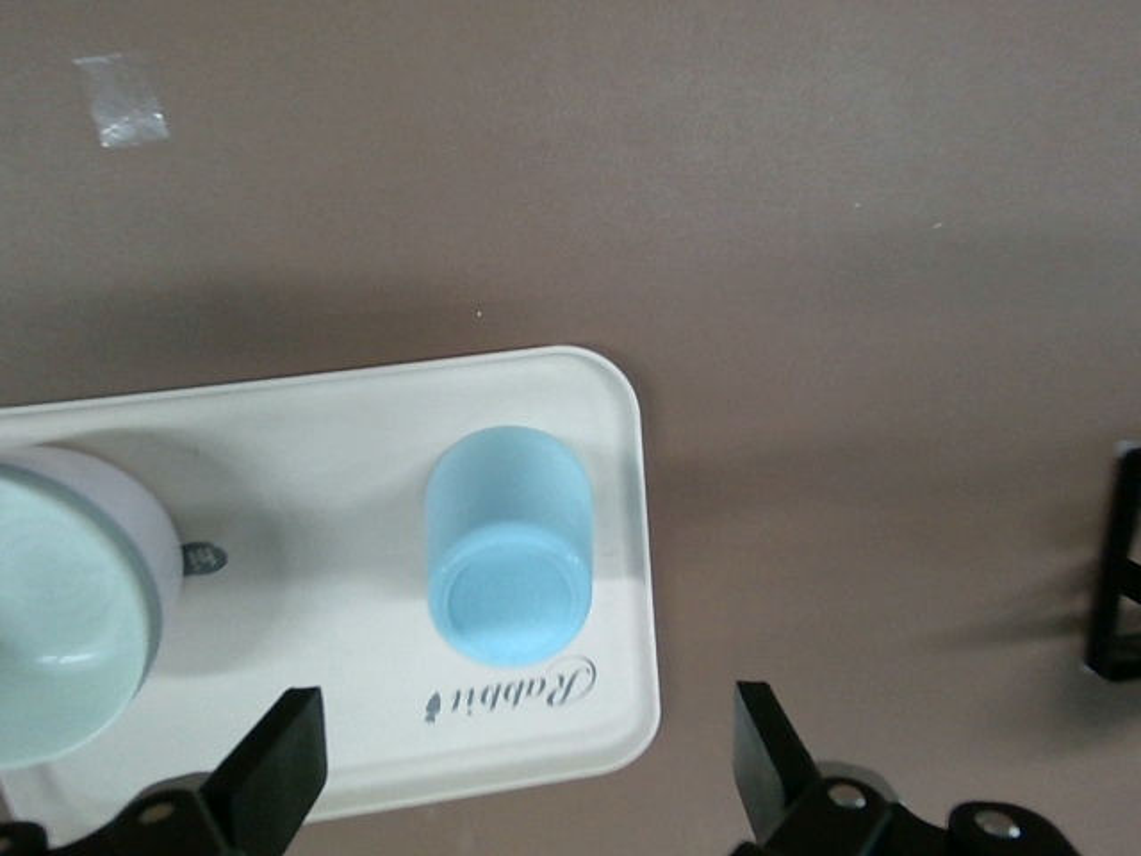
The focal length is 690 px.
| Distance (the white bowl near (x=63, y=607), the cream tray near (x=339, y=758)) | 14.4cm |
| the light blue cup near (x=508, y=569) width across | 5.9cm |
